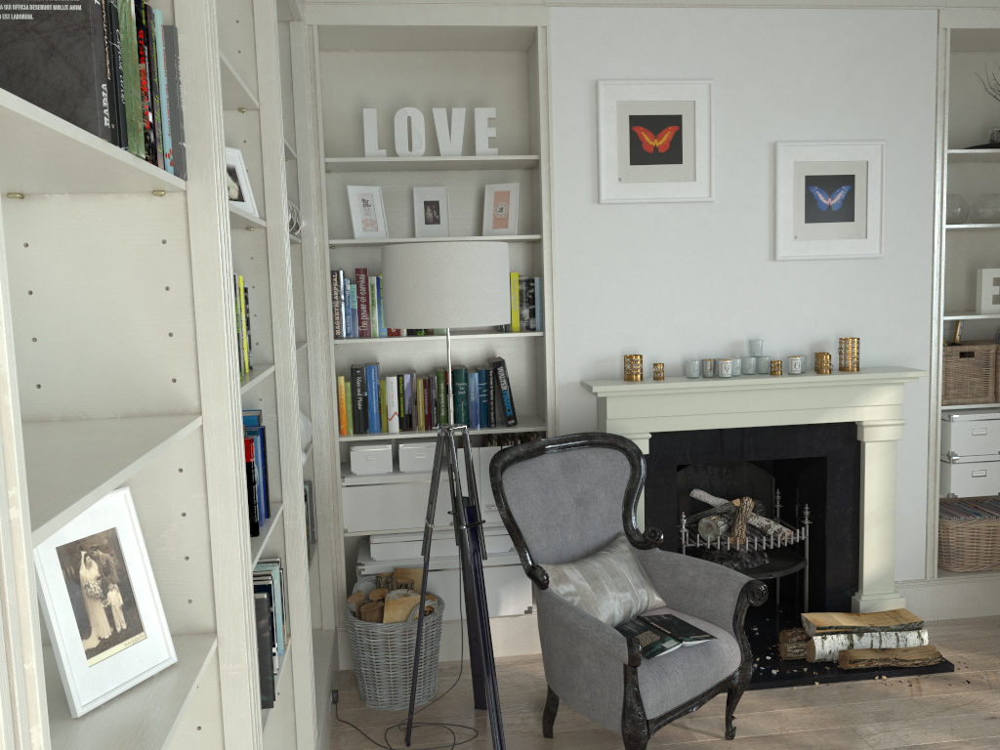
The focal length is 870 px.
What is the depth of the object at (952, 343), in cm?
416.1
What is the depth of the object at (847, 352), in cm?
370.4
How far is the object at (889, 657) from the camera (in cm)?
346.3
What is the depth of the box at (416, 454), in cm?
382.8
